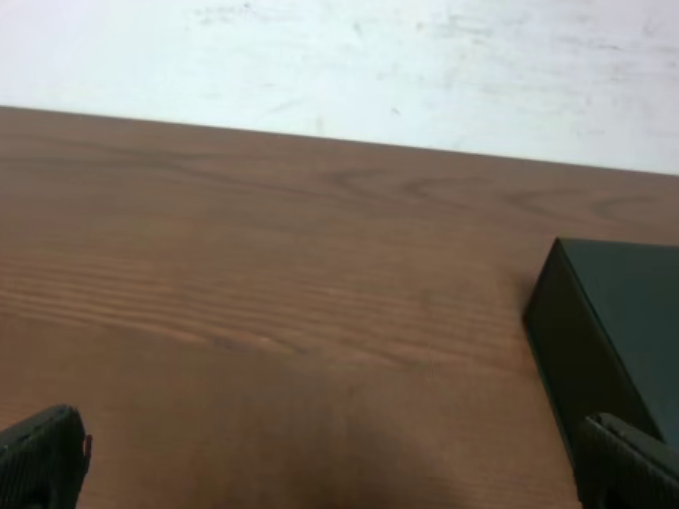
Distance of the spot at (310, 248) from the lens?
The depth is 0.45 m.
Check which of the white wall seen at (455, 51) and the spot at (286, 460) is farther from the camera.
Farther: the white wall seen at (455, 51)
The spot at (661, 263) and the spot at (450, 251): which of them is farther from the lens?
The spot at (450, 251) is further.
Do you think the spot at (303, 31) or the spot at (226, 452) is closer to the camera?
Closer: the spot at (226, 452)
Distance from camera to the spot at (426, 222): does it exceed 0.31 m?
Yes
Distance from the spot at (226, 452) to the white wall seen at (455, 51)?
Approximately 0.47 m.
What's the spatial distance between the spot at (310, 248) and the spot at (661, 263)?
Estimated: 0.27 m.
